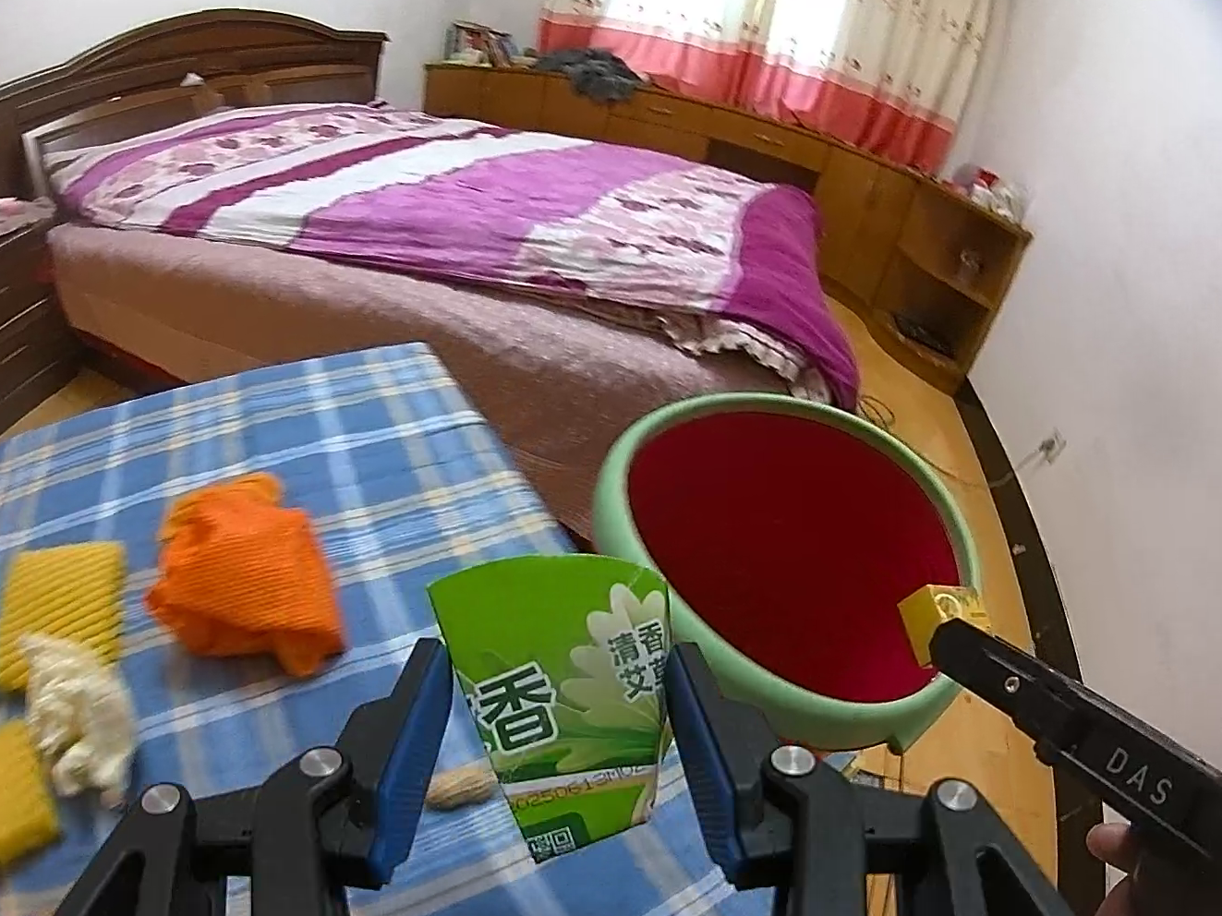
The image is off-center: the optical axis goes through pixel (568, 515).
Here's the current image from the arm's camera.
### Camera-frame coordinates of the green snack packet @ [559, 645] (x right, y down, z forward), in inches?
(-0.1, 1.1, 4.5)

